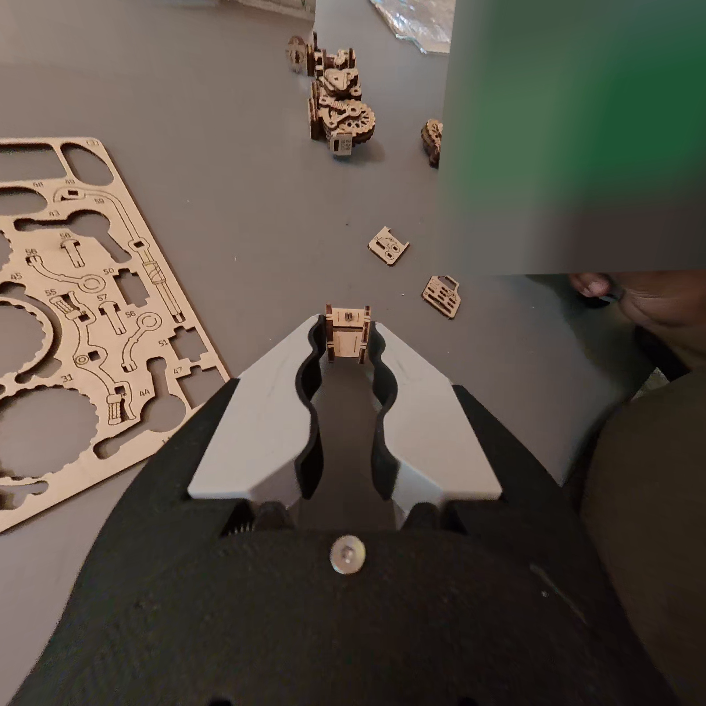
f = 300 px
Query: Depth-wise, which is further back, the spot at pixel (184, 133) or the spot at pixel (7, 673)?
Result: The spot at pixel (184, 133).
Query: How far off is the spot at pixel (218, 127) from whoever took this picture? A rough figure will do.
Result: 20 centimetres.
Query: How far is the spot at pixel (495, 364) from me, looking through this camera? A rough figure will do.
Result: 22 centimetres.
Query: please estimate depth for the spot at pixel (7, 66)
A rough figure will do.
Result: 16 centimetres.
Query: Depth estimate for the spot at pixel (238, 483), please. A rough figure will do.
Result: 6 centimetres.
Query: I want to know how far the spot at pixel (218, 127) is from the spot at pixel (7, 673). A rough figure will do.
Result: 27 centimetres.
Query: So how far away from us is the spot at pixel (673, 629) in this picture? A rough figure will do.
Result: 14 centimetres.
